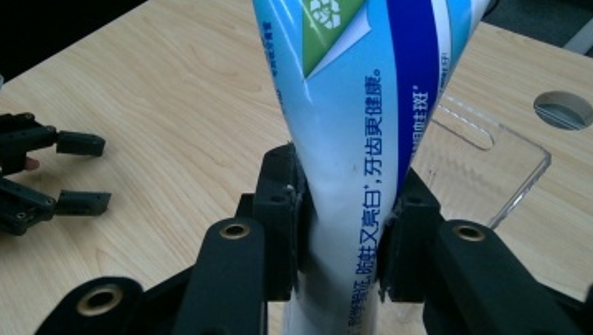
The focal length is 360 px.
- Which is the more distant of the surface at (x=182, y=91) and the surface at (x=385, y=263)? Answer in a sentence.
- The surface at (x=182, y=91) sits farther back.
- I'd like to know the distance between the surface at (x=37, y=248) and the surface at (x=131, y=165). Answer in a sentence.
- They're about 0.106 meters apart.
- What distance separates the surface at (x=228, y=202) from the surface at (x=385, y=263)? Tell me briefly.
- Best guess: 0.247 meters.
